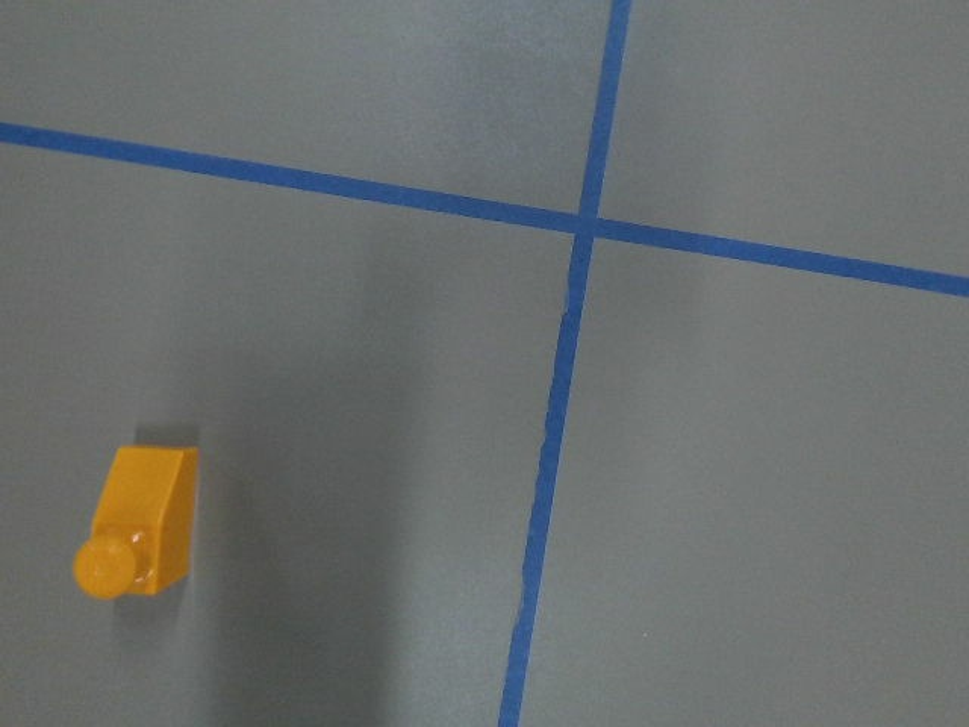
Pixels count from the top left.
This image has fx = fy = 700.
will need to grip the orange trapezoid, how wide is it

about 1.8 inches

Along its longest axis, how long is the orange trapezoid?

about 2.6 inches

